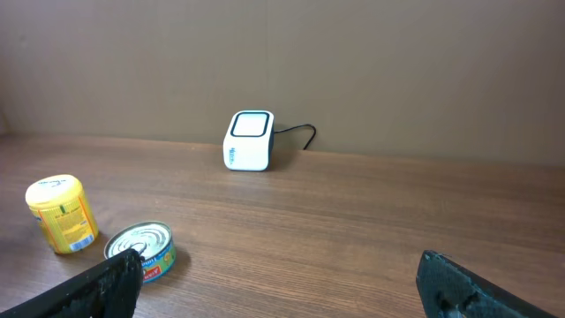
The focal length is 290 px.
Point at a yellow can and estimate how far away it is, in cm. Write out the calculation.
Position in the image: (56, 197)
Edges: (46, 177), (82, 249)
Size in pixels = √((82 - 46)² + (249 - 177)²) = 80 px
Physical size ≈ 10.1 cm
Depth = focal length × physical size / size in pixels = 290 × 10.1 / 80 = 36.6 cm
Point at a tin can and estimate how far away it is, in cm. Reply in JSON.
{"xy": [146, 238], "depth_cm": 34.0}
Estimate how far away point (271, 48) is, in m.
0.589
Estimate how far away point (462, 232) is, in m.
0.377
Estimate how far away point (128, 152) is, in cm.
67.5
